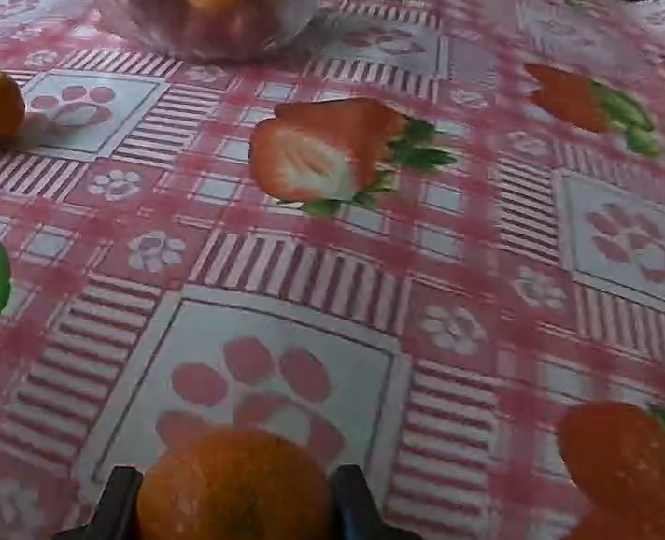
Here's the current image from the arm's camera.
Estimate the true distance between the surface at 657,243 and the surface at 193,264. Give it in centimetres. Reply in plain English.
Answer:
The estimated distance from the surface at 193,264 to the surface at 657,243 is 19.0 centimetres.
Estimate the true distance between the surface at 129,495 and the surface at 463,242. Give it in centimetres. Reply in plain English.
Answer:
The estimated distance from the surface at 463,242 to the surface at 129,495 is 14.2 centimetres.
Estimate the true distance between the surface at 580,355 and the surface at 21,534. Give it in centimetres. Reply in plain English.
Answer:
The estimated distance from the surface at 21,534 to the surface at 580,355 is 16.8 centimetres.
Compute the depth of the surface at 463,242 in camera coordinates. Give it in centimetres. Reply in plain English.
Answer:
The distance from the camera to the surface at 463,242 is 19.9 centimetres.
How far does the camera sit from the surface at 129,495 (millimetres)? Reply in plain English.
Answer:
The camera is separated from the surface at 129,495 by 95 millimetres.
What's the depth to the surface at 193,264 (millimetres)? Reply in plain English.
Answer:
Along the camera's viewing axis, the surface at 193,264 is 174 millimetres out.
